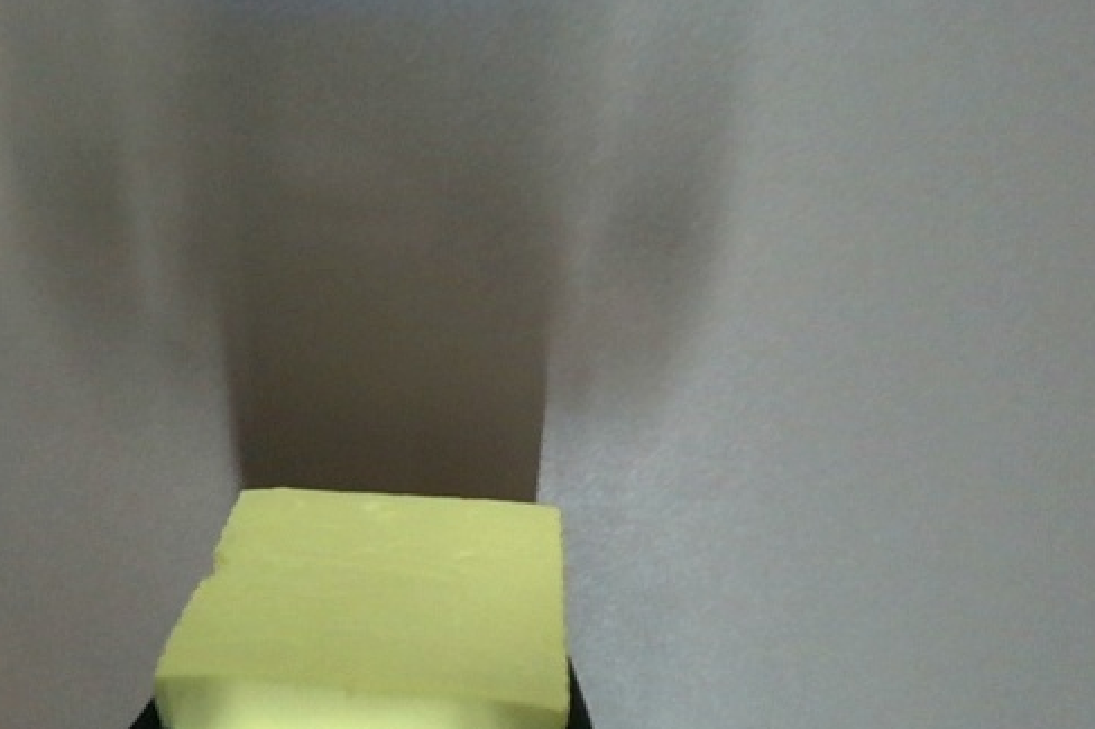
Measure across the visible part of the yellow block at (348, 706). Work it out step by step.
Real size ≈ 5.8 cm
Edge pixels: (160, 706), (566, 706)
Size in pixels = 566 − 160 = 406 px
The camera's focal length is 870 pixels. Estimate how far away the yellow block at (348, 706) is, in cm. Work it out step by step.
Distance = focal length × real size ÷ size in pixels = 870 × 5.8 ÷ 406 = 12.4 cm
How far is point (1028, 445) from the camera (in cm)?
18.3
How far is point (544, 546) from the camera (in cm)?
15.9
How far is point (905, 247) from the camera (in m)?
0.172
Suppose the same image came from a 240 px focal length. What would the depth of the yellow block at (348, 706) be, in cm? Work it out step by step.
Distance = focal length × real size ÷ size in pixels = 240 × 5.8 ÷ 406 = 3.4 cm
